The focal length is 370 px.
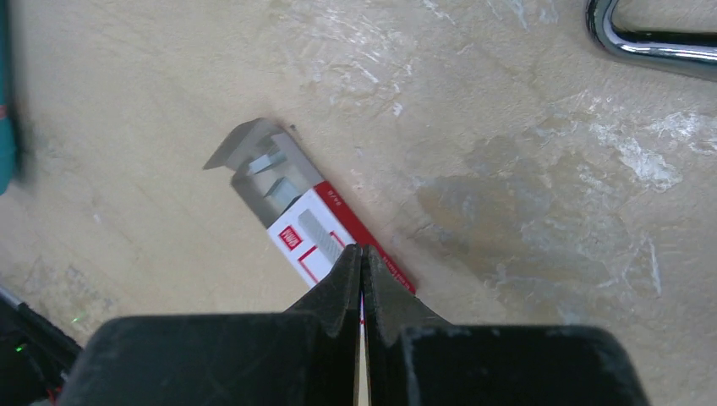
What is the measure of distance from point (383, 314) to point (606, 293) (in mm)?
111

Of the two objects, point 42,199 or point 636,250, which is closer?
point 636,250

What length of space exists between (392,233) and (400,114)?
53 millimetres

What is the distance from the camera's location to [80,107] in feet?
0.74

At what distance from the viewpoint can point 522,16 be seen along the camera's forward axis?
12.5 cm

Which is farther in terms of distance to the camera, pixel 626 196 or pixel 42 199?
pixel 42 199

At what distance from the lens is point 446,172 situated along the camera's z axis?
151 mm

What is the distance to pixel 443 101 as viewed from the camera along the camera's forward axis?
0.14 meters

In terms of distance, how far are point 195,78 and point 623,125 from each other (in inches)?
7.43

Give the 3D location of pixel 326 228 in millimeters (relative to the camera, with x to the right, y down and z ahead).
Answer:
(-17, 9, 164)

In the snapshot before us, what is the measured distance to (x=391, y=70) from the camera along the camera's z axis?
148mm

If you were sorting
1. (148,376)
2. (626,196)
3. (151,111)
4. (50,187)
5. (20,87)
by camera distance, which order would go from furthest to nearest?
1. (50,187)
2. (20,87)
3. (151,111)
4. (626,196)
5. (148,376)

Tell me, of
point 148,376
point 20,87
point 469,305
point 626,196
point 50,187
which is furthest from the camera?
point 50,187

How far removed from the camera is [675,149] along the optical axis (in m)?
0.12

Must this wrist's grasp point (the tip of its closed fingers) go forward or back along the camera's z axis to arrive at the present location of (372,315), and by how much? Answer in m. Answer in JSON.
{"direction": "back", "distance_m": 0.068}

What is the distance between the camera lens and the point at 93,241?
0.861 feet

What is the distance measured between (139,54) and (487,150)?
0.19m

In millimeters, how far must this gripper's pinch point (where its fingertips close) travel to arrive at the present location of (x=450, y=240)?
42

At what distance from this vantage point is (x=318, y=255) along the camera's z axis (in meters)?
0.17

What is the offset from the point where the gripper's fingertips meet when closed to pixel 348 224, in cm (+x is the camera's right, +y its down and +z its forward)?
(-0.6, -1.9, 1.7)

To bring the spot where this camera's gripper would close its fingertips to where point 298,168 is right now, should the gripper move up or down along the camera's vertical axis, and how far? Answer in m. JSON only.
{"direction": "up", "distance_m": 0.044}

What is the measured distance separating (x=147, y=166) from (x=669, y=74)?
25.0cm

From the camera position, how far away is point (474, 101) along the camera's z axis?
0.457 ft

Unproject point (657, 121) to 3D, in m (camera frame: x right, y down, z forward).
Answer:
(0.097, -0.029, 0.120)

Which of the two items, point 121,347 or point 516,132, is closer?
point 121,347

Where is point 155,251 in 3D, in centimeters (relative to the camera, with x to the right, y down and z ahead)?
(-13.7, 2.8, 23.9)

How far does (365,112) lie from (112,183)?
183mm
